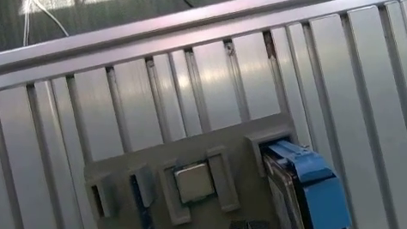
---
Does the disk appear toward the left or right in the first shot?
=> right
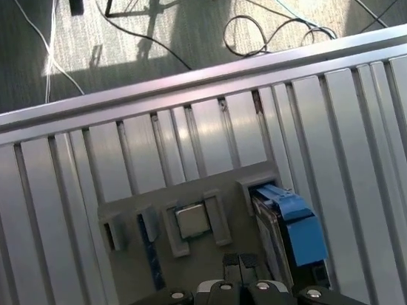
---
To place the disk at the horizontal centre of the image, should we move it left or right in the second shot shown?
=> left
